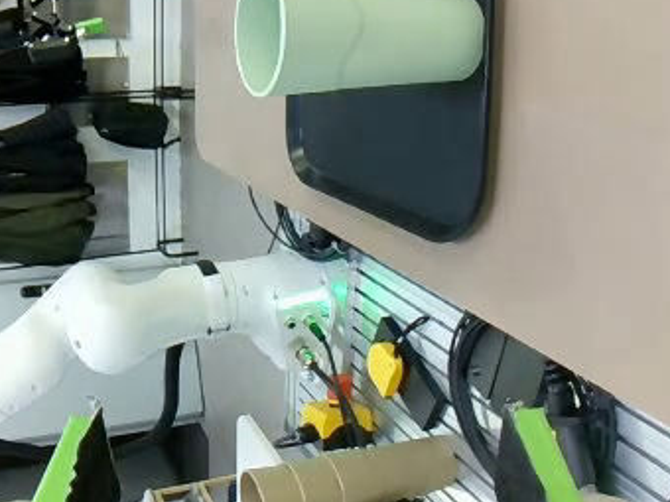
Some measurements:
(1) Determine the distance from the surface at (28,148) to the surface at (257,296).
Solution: 316.0 centimetres
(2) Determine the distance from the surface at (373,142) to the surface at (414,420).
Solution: 42.0 centimetres
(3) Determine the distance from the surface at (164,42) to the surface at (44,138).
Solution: 96.7 centimetres
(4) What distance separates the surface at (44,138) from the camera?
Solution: 371.1 centimetres
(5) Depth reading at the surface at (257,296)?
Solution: 100.9 centimetres
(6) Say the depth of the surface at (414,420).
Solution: 90.1 centimetres
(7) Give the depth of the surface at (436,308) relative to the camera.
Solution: 82.9 centimetres
